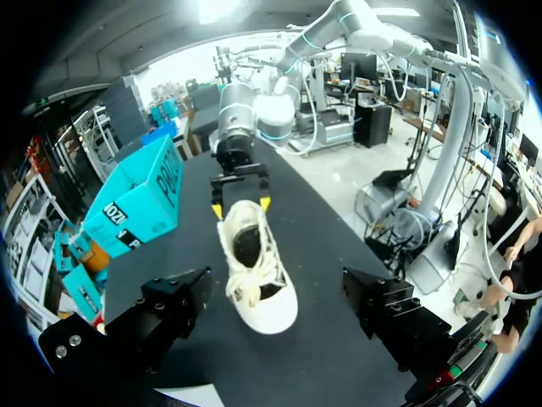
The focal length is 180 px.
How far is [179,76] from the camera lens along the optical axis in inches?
109.20

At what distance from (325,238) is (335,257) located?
46mm

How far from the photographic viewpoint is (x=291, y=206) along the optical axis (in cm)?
42.1

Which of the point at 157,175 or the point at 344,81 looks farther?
the point at 344,81

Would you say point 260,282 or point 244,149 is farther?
point 244,149

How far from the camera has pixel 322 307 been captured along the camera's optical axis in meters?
0.252

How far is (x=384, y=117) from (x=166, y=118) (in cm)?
253.9

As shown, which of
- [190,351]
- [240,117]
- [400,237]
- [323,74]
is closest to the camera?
[190,351]

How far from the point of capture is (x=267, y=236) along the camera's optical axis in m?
0.263

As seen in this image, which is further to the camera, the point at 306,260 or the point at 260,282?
the point at 306,260

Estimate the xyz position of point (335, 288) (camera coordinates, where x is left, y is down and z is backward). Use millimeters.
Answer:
(-101, 135, -271)

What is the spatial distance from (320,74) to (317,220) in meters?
2.078

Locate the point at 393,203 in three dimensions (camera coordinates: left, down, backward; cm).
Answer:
(-71.3, -2.9, -92.7)

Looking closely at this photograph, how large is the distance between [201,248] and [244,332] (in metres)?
0.208

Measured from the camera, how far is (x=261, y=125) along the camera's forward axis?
0.456 metres

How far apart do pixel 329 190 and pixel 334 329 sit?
4.562ft

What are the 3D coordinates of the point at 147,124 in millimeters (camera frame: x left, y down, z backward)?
(1273, -835, -1287)

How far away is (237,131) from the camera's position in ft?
1.220

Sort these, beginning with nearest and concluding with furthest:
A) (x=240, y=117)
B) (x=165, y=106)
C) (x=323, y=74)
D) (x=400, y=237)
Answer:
(x=240, y=117), (x=400, y=237), (x=165, y=106), (x=323, y=74)

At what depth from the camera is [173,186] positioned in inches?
19.17

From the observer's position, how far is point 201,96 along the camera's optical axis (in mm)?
1747

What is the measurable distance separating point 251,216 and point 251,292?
18.5cm

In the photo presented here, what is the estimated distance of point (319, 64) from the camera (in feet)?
4.771
